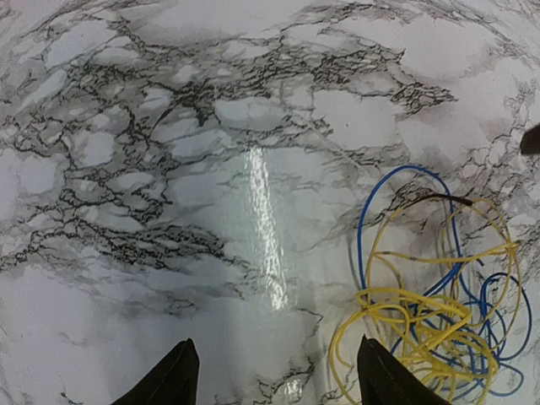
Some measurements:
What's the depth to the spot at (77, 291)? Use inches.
Its depth is about 4.8 inches.
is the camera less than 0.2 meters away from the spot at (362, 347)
Yes
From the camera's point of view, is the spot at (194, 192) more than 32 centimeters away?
No
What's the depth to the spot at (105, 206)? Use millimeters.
The camera is 133 millimeters from the spot at (105, 206).
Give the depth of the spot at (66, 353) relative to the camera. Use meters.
Approximately 0.114 meters.
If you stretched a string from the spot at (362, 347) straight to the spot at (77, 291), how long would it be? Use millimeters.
140 millimeters or so.
